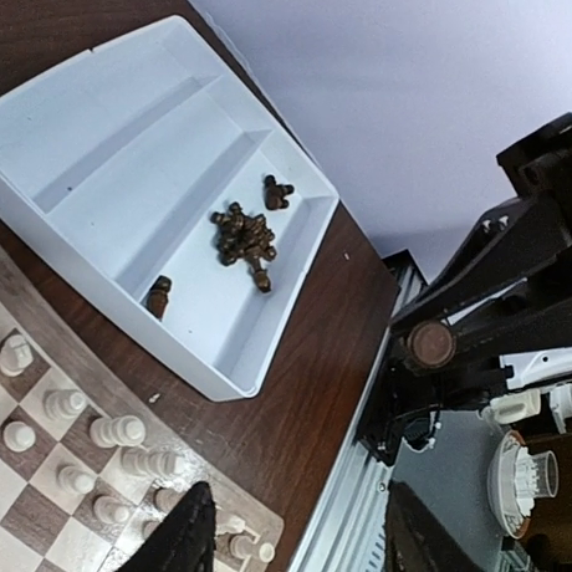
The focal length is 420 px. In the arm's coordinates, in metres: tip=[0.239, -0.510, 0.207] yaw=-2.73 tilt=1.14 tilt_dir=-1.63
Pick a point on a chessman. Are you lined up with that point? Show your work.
Chessman: pixel (245, 239)
Spot straight below the gripper: (91, 485)
Offset right in the picture ≈ 0.101 m
Offset up in the picture ≈ 0.219 m
Picture right, in the arm's axes = (cos(yaw), sin(yaw)) = (cos(-2.73), sin(-2.73)) = (-0.916, -0.400)
Picture up, in the arm's axes = (-sin(yaw), cos(yaw)) = (0.400, -0.916)
Move = offset right × picture right + offset up × picture up = 0.101 × (-0.916, -0.400) + 0.219 × (0.400, -0.916) = (-0.005, -0.241) m
Goal = tip + move = (0.239, -0.510) + (-0.005, -0.241) = (0.234, -0.751) m
Length of the move = √((-0.005)² + (-0.241)²) = 0.241 m
Lined up (within 0.02 m)? 0.241 ≥ 0.02, so no
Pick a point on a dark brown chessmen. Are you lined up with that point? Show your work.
Dark brown chessmen: pixel (276, 192)
Spot straight below the gripper: (91, 485)
Offset right in the picture ≈ 0.132 m
Offset up in the picture ≈ 0.294 m
Picture right, in the arm's axes = (cos(yaw), sin(yaw)) = (cos(-2.73), sin(-2.73)) = (-0.916, -0.400)
Picture up, in the arm's axes = (-sin(yaw), cos(yaw)) = (0.400, -0.916)
Move = offset right × picture right + offset up × picture up = 0.132 × (-0.916, -0.400) + 0.294 × (0.400, -0.916) = (-0.003, -0.322) m
Goal = tip + move = (0.239, -0.510) + (-0.003, -0.322) = (0.236, -0.832) m
Length of the move = √((-0.003)² + (-0.322)²) = 0.322 m
Lined up (within 0.02 m)? 0.322 ≥ 0.02, so no
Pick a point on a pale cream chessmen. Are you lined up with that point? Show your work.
Pale cream chessmen: pixel (16, 351)
Spot straight below the gripper: (91, 485)
Offset right in the picture ≈ -0.059 m
Offset up in the picture ≈ 0.054 m
Picture right, in the arm's axes = (cos(yaw), sin(yaw)) = (cos(-2.73), sin(-2.73)) = (-0.916, -0.400)
Picture up, in the arm's axes = (-sin(yaw), cos(yaw)) = (0.400, -0.916)
Move = offset right × picture right + offset up × picture up = -0.059 × (-0.916, -0.400) + 0.054 × (0.400, -0.916) = (0.076, -0.026) m
Goal = tip + move = (0.239, -0.510) + (0.076, -0.026) = (0.315, -0.536) m
Length of the move = √(0.076² + (-0.026)²) = 0.080 m
Lined up (within 0.02 m)? 0.080 ≥ 0.02, so no
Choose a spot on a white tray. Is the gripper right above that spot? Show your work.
White tray: pixel (107, 158)
Spot straight below the gripper: (91, 485)
Offset right in the picture ≈ -0.037 m (measured parallel to the ground, though from here the point appears right of the landing spot)
Offset up in the picture ≈ 0.235 m
Picture right, in the arm's axes = (cos(yaw), sin(yaw)) = (cos(-2.73), sin(-2.73)) = (-0.916, -0.400)
Picture up, in the arm's axes = (-sin(yaw), cos(yaw)) = (0.400, -0.916)
Move = offset right × picture right + offset up × picture up = -0.037 × (-0.916, -0.400) + 0.235 × (0.400, -0.916) = (0.128, -0.200) m
Goal = tip + move = (0.239, -0.510) + (0.128, -0.200) = (0.367, -0.710) m
Length of the move = √(0.128² + (-0.200)²) = 0.237 m
Lined up (within 0.02 m)? 0.237 ≥ 0.02, so no
